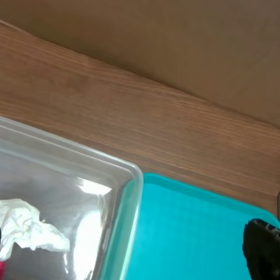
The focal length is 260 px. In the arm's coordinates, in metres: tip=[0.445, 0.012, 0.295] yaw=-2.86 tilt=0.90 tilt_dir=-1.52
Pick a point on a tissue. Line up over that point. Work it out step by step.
Tissue: pixel (24, 227)
Where the gripper would land: (62, 243)
Error right in the picture: about -0.050 m
Error up in the picture: about 0.018 m
Picture right, in the arm's axes = (cos(yaw), sin(yaw)) = (cos(-2.86), sin(-2.86)) = (-0.961, -0.278)
Picture up, in the arm's axes = (-sin(yaw), cos(yaw)) = (0.278, -0.961)
Move = error right * picture right + error up * picture up = -0.050 * (-0.961, -0.278) + 0.018 * (0.278, -0.961) = (0.053, -0.003) m
New position = tip + move = (0.445, 0.012) + (0.053, -0.003) = (0.498, 0.009) m
Distance to move = sqrt(0.053^2 + (-0.003)^2) = 0.053 m
Already lined up (within 0.02 m)? 0.053 >= 0.02, so no
